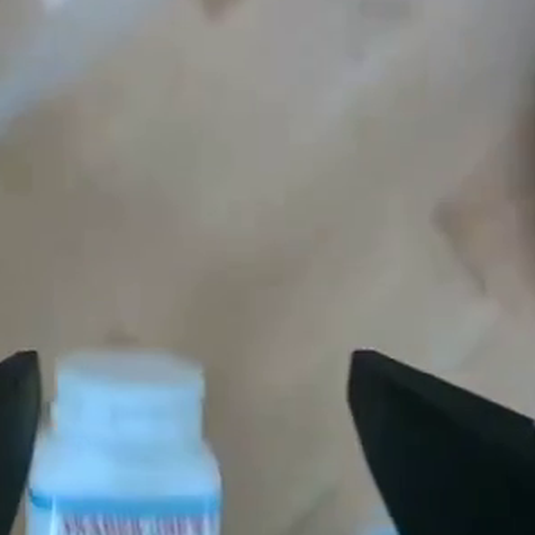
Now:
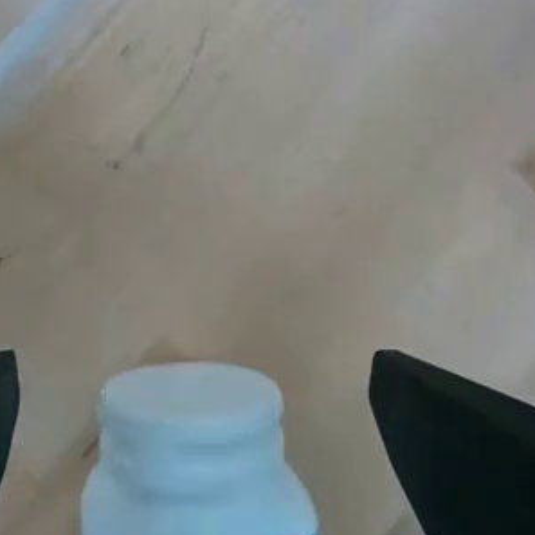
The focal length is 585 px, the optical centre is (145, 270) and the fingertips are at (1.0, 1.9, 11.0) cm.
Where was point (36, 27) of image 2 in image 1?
[49, 57]
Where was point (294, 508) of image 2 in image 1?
[202, 475]
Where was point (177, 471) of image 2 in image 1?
[112, 433]
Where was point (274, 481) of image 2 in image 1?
[188, 451]
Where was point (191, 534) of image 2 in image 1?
[119, 486]
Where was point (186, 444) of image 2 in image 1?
[121, 411]
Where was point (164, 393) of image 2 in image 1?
[112, 373]
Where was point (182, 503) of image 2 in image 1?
[113, 459]
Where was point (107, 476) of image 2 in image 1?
[57, 435]
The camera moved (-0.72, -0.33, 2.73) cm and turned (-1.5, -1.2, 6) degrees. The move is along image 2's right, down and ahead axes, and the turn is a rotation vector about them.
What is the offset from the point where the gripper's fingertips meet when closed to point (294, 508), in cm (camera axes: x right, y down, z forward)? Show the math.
Same point in image 1: (202, 475)
Lens distortion: small
With the camera's turn undone = (202, 475) rotated by (1.5, 1.2, -6) degrees = (234, 451)
Parallax in x = 234 - 294 = -60 px
Pixels from centre = 234 - 145 = 89 px
Depth = (focal length * move right - pixels from centre * move ahead) / parallax = (585 * (-0.72) - 89 * 2.73) / (-60) = (-421.2 - 242.97) / (-60) = -664.17 / (-60) = 11.1 cm
Right of the camera = (x - centre x) * depth / focal length = (294 - 145) * 11.1 / 585 = 2.8 cm
Down from the camera = (y - centre y) * depth / focal length = (508 - 270) * 11.1 / 585 = 4.5 cm
From the fingertips = (right, down, depth) - fingertips = (2.8, 4.5, 11.1) - (1.0, 1.9, 11.0) = (1.8, 2.6, 0.1) cm
Between the fingers? no
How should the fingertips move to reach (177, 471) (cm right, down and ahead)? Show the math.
Same point in image 1: (112, 433)
Lens distortion: small
With the camera's turn undone = (112, 433) rotated by (1.5, 1.2, -6) degrees = (141, 418)
Parallax in y = 418 - 471 = -53 px
Pixels from centre = 418 - 270 = 148 px
Depth = (focal length * move down - pixels from centre * move ahead) / parallax = (585 * (-0.33) - 148 * 2.73) / (-53) = (-193.05 - 404.04) / (-53) = -597.09 / (-53) = 11.3 cm
Right of the camera = (x - centre x) * depth / focal length = (177 - 145) * 11.3 / 585 = 0.6 cm
Down from the camera = (y - centre y) * depth / focal length = (471 - 270) * 11.3 / 585 = 3.9 cm
From the fingertips = (right, down, depth) - fingertips = (0.6, 3.9, 11.3) - (1.0, 1.9, 11.0) = (-0.4, 2.0, 0.3) cm
Between the fingers? no
